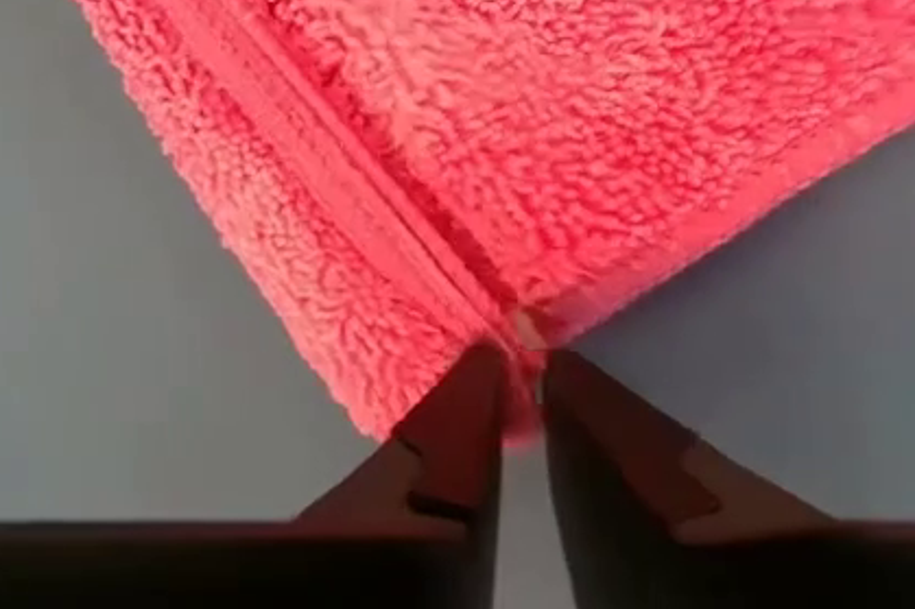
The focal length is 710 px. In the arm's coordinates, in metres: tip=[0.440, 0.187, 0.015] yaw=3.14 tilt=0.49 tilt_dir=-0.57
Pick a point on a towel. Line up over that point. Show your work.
Towel: pixel (498, 70)
Spot straight below the gripper: (534, 372)
Gap right in the image ≈ -0.006 m
Gap up in the image ≈ 0.048 m
Image right, in the arm's axes = (cos(yaw), sin(yaw)) = (cos(3.14), sin(3.14)) = (-1.000, 0.002)
Image up, in the arm's axes = (-sin(yaw), cos(yaw)) = (-0.002, -1.000)
Move = gap right × image right + gap up × image up = -0.006 × (-1.000, 0.002) + 0.048 × (-0.002, -1.000) = (0.006, -0.048) m
Goal = tip + move = (0.440, 0.187) + (0.006, -0.048) = (0.446, 0.139) m
Distance to move = √(0.006² + (-0.048)²) = 0.048 m
Already lined up (within 0.02 m)? 0.048 ≥ 0.02, so no
